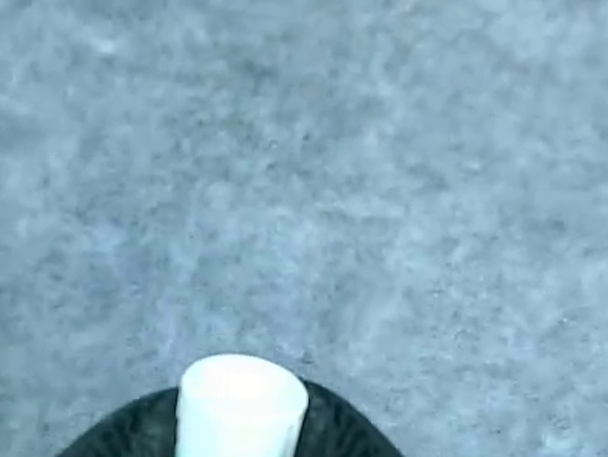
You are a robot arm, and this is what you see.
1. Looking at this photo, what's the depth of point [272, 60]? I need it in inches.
It's about 5.8 inches away.
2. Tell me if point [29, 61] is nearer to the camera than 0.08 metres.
no
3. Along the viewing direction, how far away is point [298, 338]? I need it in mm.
Somewhere near 170 millimetres.
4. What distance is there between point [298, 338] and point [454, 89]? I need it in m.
They're about 0.068 metres apart.
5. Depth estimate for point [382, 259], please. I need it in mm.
It's 163 millimetres away.
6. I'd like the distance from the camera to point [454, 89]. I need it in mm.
Its depth is about 150 millimetres.
